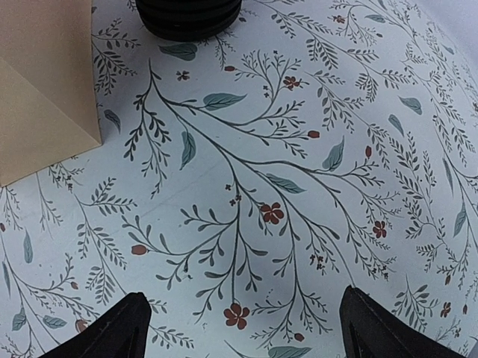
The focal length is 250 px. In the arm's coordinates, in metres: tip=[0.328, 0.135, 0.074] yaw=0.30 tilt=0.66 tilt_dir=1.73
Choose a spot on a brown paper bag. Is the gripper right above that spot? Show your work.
Brown paper bag: at (48, 117)
Where the gripper would land: (232, 277)
Offset right in the image ≈ -0.103 m
Offset up in the image ≈ 0.089 m
Image right, in the arm's axes = (cos(yaw), sin(yaw)) = (cos(0.30), sin(0.30)) = (0.955, 0.296)
Image up, in the arm's axes = (-sin(yaw), cos(yaw)) = (-0.296, 0.955)
Move = offset right · image right + offset up · image up = -0.103 · (0.955, 0.296) + 0.089 · (-0.296, 0.955) = (-0.125, 0.055) m
Target = tip + move = (0.328, 0.135) + (-0.125, 0.055) = (0.203, 0.190) m
Length of the move = √((-0.125)² + 0.055²) = 0.137 m
Lined up (within 0.02 m)? 0.137 ≥ 0.02, so no
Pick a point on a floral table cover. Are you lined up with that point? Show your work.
Floral table cover: at (286, 160)
Where the gripper would land: (232, 277)
Offset right in the image ≈ 0.041 m
Offset up in the image ≈ 0.081 m
Image right, in the arm's axes = (cos(yaw), sin(yaw)) = (cos(0.30), sin(0.30)) = (0.955, 0.296)
Image up, in the arm's axes = (-sin(yaw), cos(yaw)) = (-0.296, 0.955)
Move = offset right · image right + offset up · image up = 0.041 · (0.955, 0.296) + 0.081 · (-0.296, 0.955) = (0.015, 0.089) m
Target = tip + move = (0.328, 0.135) + (0.015, 0.089) = (0.343, 0.224) m
Length of the move = √(0.015² + 0.089²) = 0.090 m
Lined up (within 0.02 m)? 0.090 ≥ 0.02, so no
